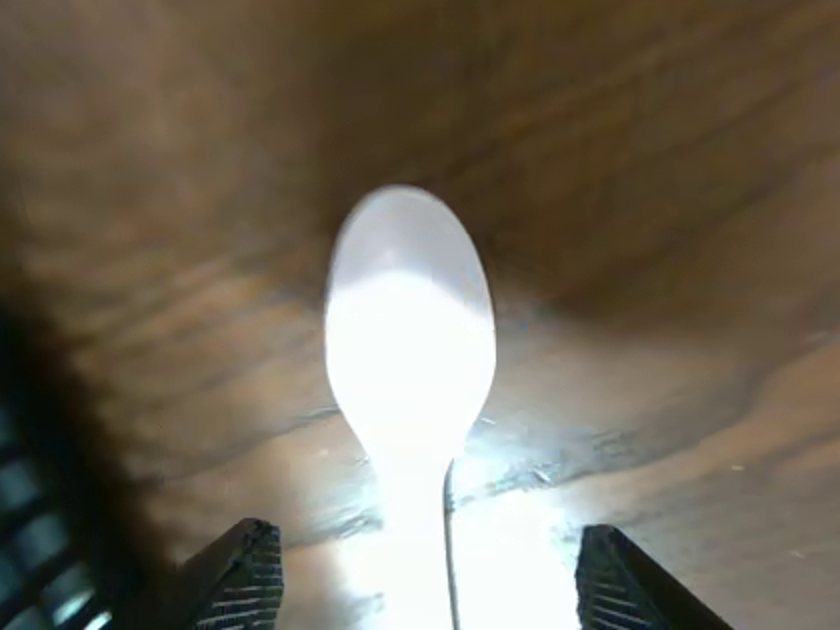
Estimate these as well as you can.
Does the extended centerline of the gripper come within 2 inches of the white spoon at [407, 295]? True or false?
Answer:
true
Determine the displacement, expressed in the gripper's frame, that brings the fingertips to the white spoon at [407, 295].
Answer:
left: 0.2 inches, up: 1.0 inches, forward: 1.9 inches
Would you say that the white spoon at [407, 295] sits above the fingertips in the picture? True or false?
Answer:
true
